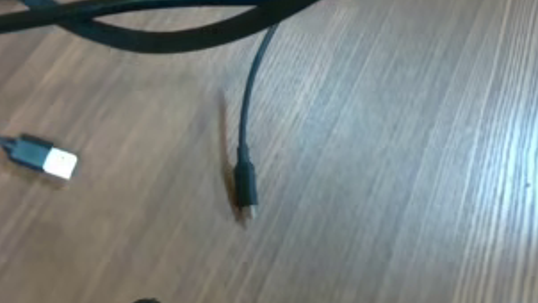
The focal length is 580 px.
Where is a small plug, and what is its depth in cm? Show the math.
Position in the image: (31, 152)
Endpoints: (9, 145), (73, 166)
Apparent size = √((73 - 9)² + (166 - 145)²) = 67 px
Real size ≈ 3.1 cm
Distance = focal length × real size / apparent size = 580 × 3.1 / 67 = 26.8 cm
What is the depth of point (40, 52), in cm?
31.6
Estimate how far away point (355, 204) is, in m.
0.35
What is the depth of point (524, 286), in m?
0.38
